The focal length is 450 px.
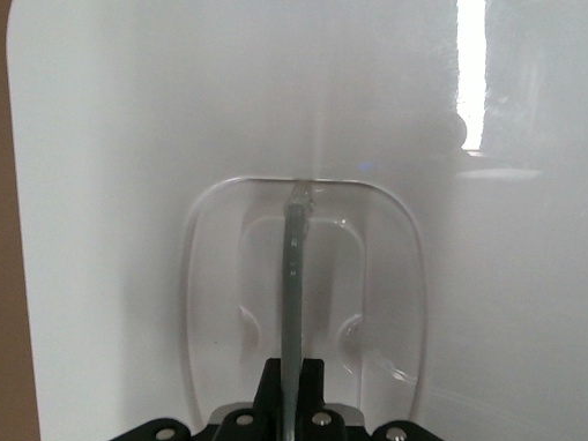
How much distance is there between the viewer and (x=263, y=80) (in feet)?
0.538

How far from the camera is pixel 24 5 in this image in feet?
0.547

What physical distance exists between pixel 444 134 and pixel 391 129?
19 millimetres

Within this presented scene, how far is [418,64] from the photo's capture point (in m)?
0.155

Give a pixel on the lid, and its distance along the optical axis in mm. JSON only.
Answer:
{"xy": [123, 166], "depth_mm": 176}

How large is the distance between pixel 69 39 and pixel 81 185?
5.4cm

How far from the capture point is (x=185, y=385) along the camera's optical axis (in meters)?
0.190

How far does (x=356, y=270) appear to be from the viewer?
0.570 feet

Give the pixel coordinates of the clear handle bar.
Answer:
(292, 270)

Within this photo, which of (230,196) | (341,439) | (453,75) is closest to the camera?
(341,439)

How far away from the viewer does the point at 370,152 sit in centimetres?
16.4

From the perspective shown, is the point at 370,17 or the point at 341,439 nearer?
the point at 341,439

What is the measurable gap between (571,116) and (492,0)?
4.9cm

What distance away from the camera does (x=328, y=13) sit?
0.513 ft

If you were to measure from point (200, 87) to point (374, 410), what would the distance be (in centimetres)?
14.4

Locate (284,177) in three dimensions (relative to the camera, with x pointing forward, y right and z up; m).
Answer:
(0.172, -0.003, 0.017)

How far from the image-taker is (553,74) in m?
0.150

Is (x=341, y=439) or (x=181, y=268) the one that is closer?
(x=341, y=439)

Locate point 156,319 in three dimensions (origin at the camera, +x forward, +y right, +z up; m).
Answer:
(0.186, -0.056, -0.040)
